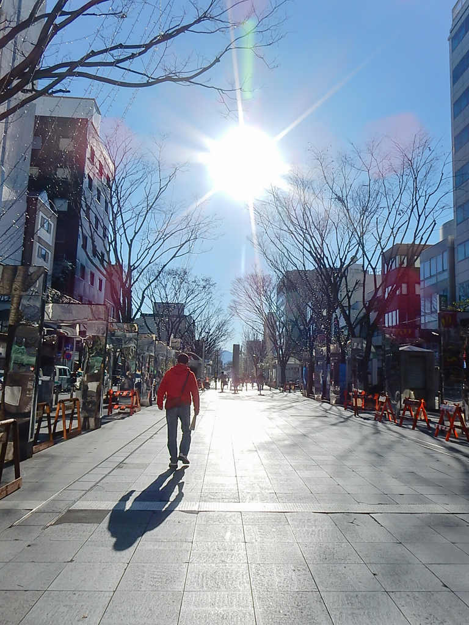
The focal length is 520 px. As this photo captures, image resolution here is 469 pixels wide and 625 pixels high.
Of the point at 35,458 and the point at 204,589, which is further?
the point at 35,458

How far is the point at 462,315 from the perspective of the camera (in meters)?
13.5

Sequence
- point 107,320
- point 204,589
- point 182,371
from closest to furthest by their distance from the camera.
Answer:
point 204,589, point 182,371, point 107,320

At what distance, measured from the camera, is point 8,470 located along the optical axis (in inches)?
282

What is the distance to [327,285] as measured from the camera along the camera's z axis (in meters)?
26.4

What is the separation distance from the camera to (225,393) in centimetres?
3722

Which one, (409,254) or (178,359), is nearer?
(178,359)

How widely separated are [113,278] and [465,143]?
992 inches

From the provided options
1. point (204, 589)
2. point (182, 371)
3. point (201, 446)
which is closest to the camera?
point (204, 589)

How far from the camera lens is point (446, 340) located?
44.0 ft

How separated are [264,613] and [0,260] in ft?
61.3

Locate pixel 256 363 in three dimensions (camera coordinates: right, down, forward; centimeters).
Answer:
(264, 620, 6350)

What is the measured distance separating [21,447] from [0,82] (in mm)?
5108

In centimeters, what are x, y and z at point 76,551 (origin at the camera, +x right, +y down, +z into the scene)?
(-127, 191, 418)

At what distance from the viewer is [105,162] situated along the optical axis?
19.0 m

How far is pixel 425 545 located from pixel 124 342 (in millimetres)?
16245

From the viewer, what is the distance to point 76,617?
3.08m

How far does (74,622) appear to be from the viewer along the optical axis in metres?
3.02

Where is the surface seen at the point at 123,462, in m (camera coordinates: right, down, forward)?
(-1.74, 2.35, 8.19)

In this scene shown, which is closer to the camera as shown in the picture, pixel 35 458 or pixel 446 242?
pixel 35 458

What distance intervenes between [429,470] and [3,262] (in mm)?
19774

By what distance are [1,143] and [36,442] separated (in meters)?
15.1

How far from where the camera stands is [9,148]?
21750mm
